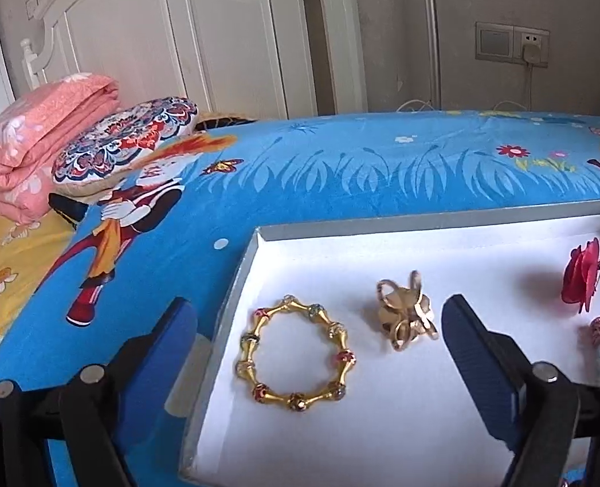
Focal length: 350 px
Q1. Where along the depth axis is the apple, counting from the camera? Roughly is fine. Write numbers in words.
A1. not found

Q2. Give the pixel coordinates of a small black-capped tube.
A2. no small black-capped tube in view

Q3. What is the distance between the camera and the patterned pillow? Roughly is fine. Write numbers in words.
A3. sixty-two centimetres

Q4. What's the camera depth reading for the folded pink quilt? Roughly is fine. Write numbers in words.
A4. seventy-five centimetres

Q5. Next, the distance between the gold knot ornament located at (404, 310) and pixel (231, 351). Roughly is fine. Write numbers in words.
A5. ten centimetres

